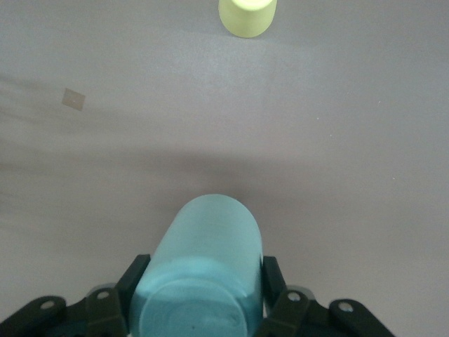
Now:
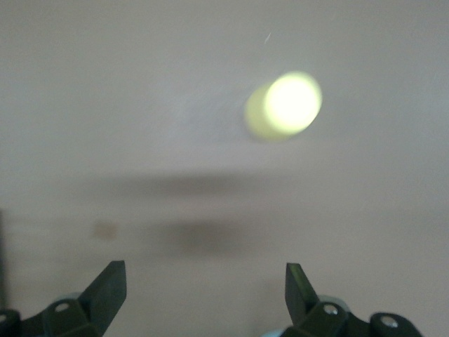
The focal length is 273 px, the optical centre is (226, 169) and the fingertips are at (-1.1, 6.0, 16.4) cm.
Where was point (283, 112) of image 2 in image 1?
out of view
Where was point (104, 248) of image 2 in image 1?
[71, 114]
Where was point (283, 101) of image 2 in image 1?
out of view
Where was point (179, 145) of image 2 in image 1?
[152, 26]
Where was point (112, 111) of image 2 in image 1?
out of view
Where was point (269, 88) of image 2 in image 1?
out of view
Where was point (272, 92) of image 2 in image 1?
out of view
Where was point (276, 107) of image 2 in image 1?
out of view
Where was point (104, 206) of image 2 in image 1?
[74, 74]
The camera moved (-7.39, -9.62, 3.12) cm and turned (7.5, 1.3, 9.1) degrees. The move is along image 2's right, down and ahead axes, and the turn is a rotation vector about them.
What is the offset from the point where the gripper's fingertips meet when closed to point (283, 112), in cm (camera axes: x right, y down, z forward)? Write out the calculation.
In image 1: out of view, so can't triangulate
Depth: about 27.4 cm
Right of the camera = (x - centre x) * depth / focal length = (283 - 226) * 27.4 / 273 = 5.7 cm
Down from the camera = (y - centre y) * depth / focal length = (112 - 169) * 27.4 / 273 = -5.7 cm
From the fingertips = (right, down, depth) - fingertips = (5.7, -5.7, 27.4) - (-1.1, 6.0, 16.4) = (6.8, -11.7, 11.0) cm
Would the fingertips close on that exact spot? no
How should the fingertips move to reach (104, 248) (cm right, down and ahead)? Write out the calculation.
In image 1: (71, 114)
Lens distortion: small
With the camera's turn undone = (71, 114) rotated by (-7.5, -1.3, -9.1) degrees = (61, 175)
Disparity in y = 175 - 248 = -73 px
Pixels from centre = 175 - 169 = 6 px
Depth = (focal length * move down - pixels from centre * move ahead) / disparity = (273 * (-9.62) - 6 * 3.12) / (-73) = (-2626.26 - 18.72) / (-73) = -2644.98 / (-73) = 36.2 cm
Right of the camera = (x - centre x) * depth / focal length = (104 - 226) * 36.2 / 273 = -16.2 cm
Down from the camera = (y - centre y) * depth / focal length = (248 - 169) * 36.2 / 273 = 10.5 cm
From the fingertips = (right, down, depth) - fingertips = (-16.2, 10.5, 36.2) - (-1.1, 6.0, 16.4) = (-15.1, 4.5, 19.8) cm
Would the fingertips close on that exact spot? no
